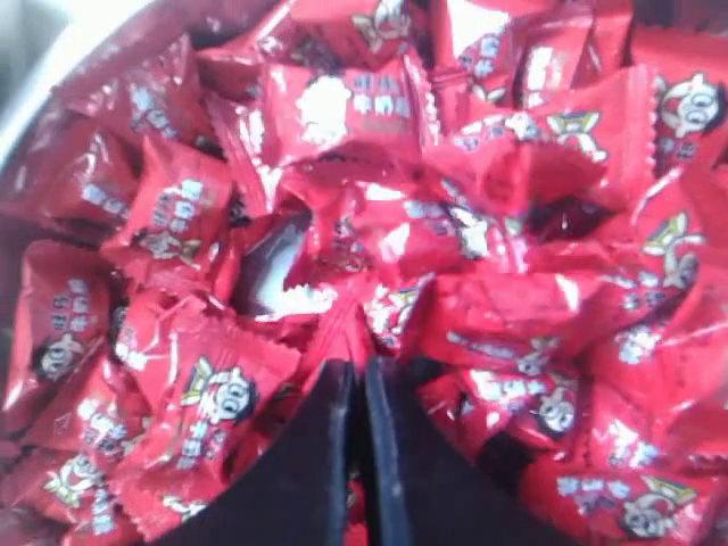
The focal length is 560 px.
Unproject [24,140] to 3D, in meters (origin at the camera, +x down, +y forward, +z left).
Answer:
(-0.025, 0.131, 0.078)

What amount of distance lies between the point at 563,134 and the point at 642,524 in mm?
80

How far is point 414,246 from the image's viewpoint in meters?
0.120

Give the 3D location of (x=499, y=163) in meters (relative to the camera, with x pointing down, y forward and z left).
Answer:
(-0.017, 0.112, -0.028)

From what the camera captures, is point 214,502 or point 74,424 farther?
point 74,424

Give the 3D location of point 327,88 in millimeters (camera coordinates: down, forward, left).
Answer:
(-36, 124, 8)

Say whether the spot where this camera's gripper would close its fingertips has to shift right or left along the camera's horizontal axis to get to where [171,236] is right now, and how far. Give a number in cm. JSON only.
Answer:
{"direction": "left", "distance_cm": 4.6}

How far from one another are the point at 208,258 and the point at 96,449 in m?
0.055

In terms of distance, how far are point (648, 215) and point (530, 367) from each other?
0.039m

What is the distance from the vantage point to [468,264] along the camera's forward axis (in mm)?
123

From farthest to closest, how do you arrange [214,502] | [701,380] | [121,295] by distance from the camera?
[121,295] > [701,380] > [214,502]

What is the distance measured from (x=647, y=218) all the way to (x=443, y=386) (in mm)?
55

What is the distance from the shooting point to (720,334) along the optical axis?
106mm

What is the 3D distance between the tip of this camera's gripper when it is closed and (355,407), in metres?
0.022

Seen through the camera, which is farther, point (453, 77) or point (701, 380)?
point (453, 77)

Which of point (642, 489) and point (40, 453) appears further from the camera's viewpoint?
point (40, 453)

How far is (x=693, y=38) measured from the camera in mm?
117

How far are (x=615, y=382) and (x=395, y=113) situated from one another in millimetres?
76

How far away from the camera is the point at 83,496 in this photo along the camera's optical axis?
5.54 inches

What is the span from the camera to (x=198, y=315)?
138 millimetres

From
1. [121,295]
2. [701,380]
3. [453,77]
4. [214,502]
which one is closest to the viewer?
[214,502]

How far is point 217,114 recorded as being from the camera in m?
0.138

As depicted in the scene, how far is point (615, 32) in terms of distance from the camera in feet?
0.400

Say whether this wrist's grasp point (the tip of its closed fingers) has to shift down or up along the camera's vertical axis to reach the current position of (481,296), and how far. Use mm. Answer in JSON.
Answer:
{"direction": "up", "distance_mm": 22}

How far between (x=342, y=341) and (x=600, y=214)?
0.063 meters

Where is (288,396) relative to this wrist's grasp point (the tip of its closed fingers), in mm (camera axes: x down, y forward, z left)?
(4, 18, 18)

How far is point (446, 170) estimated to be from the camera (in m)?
0.118
